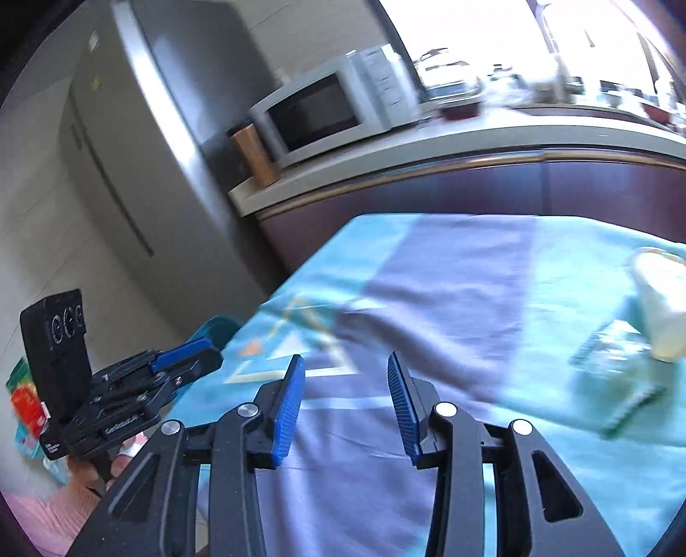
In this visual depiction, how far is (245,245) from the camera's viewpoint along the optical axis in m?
0.715

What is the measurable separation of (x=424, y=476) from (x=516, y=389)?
0.085 m

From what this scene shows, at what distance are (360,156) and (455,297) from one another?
0.409 m

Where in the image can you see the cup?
[657, 308]

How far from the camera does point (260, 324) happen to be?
0.323m

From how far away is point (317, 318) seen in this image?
285 mm

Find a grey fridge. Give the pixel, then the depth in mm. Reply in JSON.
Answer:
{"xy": [140, 150], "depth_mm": 502}

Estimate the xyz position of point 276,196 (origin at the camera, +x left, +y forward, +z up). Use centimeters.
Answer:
(17.6, 63.1, 25.9)

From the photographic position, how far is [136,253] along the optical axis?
89.8 cm

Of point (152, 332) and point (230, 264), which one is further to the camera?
point (152, 332)

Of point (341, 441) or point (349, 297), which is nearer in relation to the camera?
point (341, 441)

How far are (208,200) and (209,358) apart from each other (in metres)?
0.586

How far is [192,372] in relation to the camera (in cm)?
16.0

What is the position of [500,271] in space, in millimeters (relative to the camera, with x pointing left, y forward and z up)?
(-154, 227, 25)

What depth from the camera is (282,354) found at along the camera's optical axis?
0.265 meters

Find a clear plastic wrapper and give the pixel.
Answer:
(618, 372)

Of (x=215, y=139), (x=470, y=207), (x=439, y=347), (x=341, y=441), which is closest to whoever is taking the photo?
(x=341, y=441)

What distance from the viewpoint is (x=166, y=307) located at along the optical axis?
1159 mm

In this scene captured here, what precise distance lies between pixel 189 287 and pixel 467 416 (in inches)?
41.94

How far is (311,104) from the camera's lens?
593 millimetres
